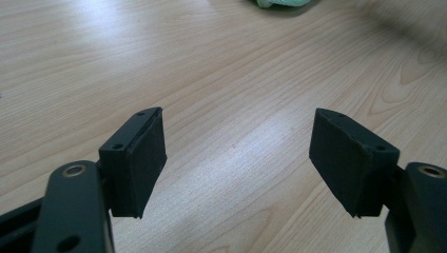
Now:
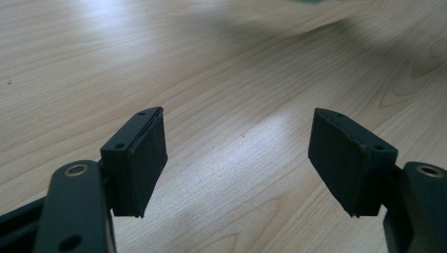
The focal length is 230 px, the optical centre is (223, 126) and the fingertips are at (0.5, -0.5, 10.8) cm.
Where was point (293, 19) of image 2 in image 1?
[284, 27]
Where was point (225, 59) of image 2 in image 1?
[216, 69]
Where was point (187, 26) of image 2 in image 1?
[179, 36]
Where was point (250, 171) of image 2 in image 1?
[241, 182]
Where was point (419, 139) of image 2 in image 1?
[407, 146]
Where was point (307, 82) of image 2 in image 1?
[298, 91]
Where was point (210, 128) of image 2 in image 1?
[201, 139]
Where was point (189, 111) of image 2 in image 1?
[180, 122]
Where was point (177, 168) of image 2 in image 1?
[168, 180]
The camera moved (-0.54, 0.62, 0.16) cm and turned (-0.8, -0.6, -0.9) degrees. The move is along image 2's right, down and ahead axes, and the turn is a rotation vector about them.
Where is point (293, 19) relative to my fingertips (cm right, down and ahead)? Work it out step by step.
Match in image 1: (284, 27)
Lens distortion: small
Corrected for the turn = (284, 27) rotated by (0.8, 0.6, 0.9) degrees = (289, 24)
Disparity in y = 24 - 19 = 5 px, too small to triangulate
Estimated depth ~ 28.7 cm
Right of the camera ~ 8.8 cm
Down from the camera ~ -13.5 cm
Offset = (right, down, depth) - fingertips = (8.8, -13.5, 28.7) - (0.5, -0.5, 10.8) = (8.3, -13.0, 17.9) cm
Between the fingers? no
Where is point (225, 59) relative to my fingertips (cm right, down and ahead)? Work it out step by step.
Match in image 1: (216, 69)
Lens distortion: small
Corrected for the turn = (216, 69) rotated by (0.8, 0.6, 0.9) degrees = (219, 66)
Disparity in y = 66 - 59 = 7 px, too small to triangulate
Estimated depth ~ 23.3 cm
Right of the camera = (x - centre x) * depth / focal length = (225 - 223) * 23.3 / 230 = 0.2 cm
Down from the camera = (y - centre y) * depth / focal length = (59 - 126) * 23.3 / 230 = -6.8 cm
Offset = (right, down, depth) - fingertips = (0.2, -6.8, 23.3) - (0.5, -0.5, 10.8) = (-0.3, -6.3, 12.5) cm
Between the fingers? no
